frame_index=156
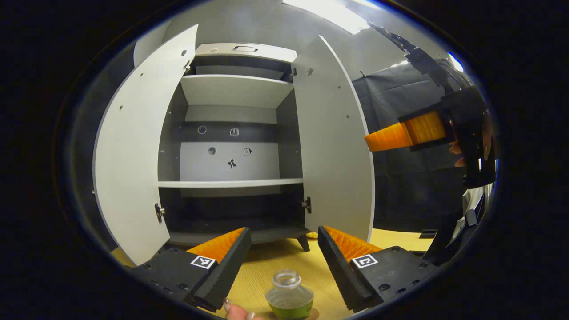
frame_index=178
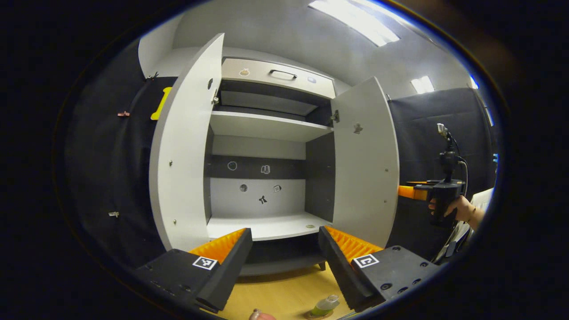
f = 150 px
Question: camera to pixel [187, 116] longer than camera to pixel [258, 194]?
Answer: No.

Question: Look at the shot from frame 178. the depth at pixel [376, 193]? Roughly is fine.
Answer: Roughly 339 millimeters.

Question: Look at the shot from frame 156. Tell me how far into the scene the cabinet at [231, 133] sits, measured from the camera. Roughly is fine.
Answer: Roughly 657 millimeters.

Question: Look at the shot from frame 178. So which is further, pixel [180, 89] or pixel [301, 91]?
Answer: Pixel [301, 91].

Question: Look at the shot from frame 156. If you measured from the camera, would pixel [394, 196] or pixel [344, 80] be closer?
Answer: Pixel [344, 80].

